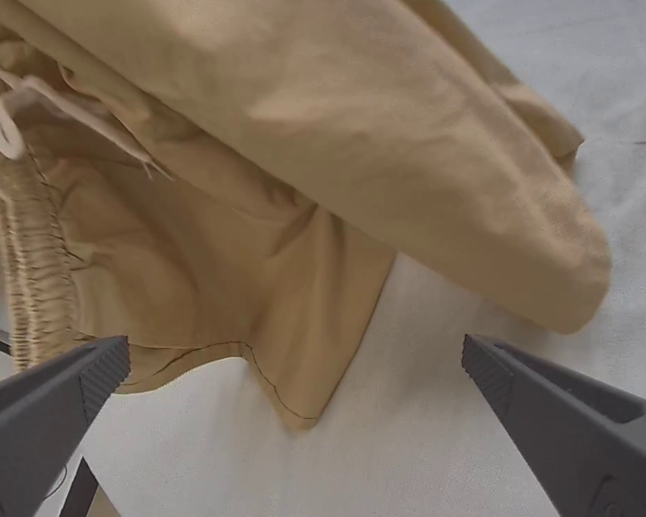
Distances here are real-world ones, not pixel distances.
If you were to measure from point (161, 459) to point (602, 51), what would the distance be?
0.590 metres

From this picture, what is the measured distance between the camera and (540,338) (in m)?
0.219

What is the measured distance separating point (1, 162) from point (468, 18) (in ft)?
1.550

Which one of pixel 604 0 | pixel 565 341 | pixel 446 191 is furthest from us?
pixel 604 0

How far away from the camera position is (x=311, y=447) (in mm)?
281

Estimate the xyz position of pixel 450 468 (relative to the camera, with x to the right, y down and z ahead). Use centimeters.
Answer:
(8.2, 13.8, 22.0)

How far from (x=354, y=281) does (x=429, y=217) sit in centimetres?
17.3

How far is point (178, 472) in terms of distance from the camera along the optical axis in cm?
33.9

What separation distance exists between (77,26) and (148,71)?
3.6cm

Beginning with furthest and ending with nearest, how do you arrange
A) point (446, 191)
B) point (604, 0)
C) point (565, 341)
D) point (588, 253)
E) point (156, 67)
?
1. point (604, 0)
2. point (565, 341)
3. point (588, 253)
4. point (446, 191)
5. point (156, 67)

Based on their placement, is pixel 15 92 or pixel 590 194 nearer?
pixel 15 92

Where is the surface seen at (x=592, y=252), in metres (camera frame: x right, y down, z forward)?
(0.141, 0.004, 0.167)

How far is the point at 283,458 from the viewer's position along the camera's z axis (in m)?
0.289

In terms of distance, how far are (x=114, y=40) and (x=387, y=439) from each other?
0.283 meters

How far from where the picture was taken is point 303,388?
0.940ft

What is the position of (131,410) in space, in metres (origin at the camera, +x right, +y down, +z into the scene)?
(-0.233, 0.202, 0.417)

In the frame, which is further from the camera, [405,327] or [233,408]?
[233,408]

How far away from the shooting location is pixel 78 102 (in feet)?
0.437

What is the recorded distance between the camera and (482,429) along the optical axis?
21.9 cm

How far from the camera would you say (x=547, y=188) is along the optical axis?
0.157 m

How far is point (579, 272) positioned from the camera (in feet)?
0.534

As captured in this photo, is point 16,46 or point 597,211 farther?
point 597,211

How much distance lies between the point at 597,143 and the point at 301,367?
0.288 meters
